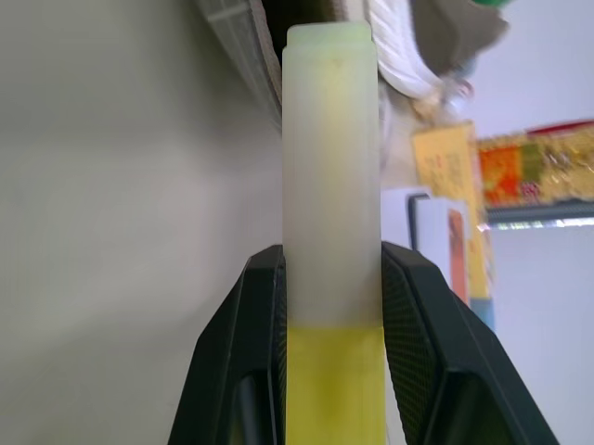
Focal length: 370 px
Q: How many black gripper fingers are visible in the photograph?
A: There are two black gripper fingers visible.
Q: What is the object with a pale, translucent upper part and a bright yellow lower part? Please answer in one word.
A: Highlighter
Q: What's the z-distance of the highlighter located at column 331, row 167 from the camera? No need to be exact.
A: 4 in
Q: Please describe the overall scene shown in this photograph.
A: Two black gripper fingers hold a marker with a pale, translucent upper section and a bright yellow lower section. Behind it is a plain greyish surface. Several blurred items, including a grey container with a white rope-like handle and a colorful package, appear toward the top and right.
